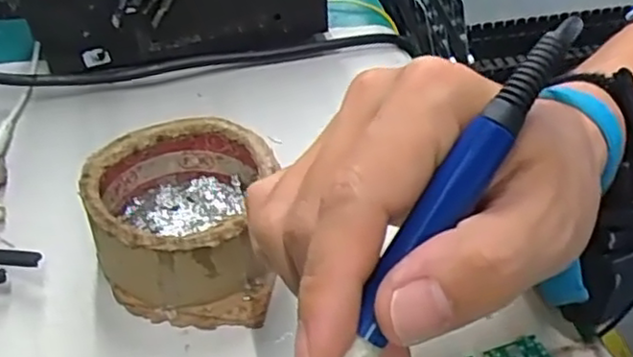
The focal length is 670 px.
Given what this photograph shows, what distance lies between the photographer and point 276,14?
0.42 m

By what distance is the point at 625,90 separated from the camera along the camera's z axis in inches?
10.73

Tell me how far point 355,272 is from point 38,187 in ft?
0.78

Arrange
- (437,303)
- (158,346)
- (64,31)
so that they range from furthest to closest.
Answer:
(64,31), (158,346), (437,303)

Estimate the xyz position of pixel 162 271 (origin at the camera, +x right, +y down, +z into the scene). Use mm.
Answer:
(-62, 37, 269)

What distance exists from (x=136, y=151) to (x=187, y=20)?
125 mm

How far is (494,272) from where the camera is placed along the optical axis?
160 millimetres

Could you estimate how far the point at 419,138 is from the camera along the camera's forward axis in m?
0.18

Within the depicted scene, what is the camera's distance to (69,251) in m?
0.31

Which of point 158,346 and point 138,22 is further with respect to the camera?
point 138,22

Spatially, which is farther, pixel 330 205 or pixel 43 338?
pixel 43 338

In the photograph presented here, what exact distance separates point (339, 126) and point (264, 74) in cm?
23.0

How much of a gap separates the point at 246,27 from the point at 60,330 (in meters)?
0.22

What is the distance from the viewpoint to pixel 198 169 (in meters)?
0.34

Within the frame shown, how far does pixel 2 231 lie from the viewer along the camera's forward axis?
0.32 metres

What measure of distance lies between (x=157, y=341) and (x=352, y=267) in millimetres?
145

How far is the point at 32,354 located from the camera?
27.4 cm

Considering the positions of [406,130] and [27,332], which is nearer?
[406,130]

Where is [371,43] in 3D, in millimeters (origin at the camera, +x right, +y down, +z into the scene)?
(36, -88, 436)

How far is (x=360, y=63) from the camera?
43.9cm

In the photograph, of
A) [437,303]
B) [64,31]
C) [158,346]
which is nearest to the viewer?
[437,303]

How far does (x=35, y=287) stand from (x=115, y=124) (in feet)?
0.40

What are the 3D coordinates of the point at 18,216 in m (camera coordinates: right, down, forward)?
(-0.147, 0.019, 0.329)
